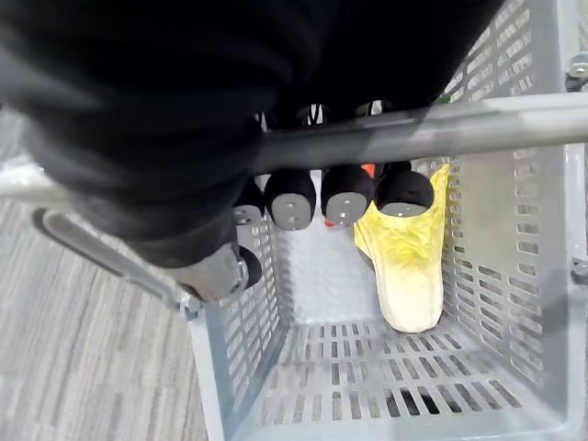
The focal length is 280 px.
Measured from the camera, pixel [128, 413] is 73.8 centimeters away.
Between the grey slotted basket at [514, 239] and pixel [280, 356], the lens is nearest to the grey slotted basket at [514, 239].
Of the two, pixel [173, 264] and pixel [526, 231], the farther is pixel [526, 231].
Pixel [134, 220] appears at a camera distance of 6.0 centimeters.
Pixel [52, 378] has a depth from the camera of 83.7 centimeters.
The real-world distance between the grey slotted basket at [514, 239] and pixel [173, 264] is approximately 24.1 centimeters.
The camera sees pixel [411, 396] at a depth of 22.0 centimeters.
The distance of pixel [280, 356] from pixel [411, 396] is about 12.4 centimeters.
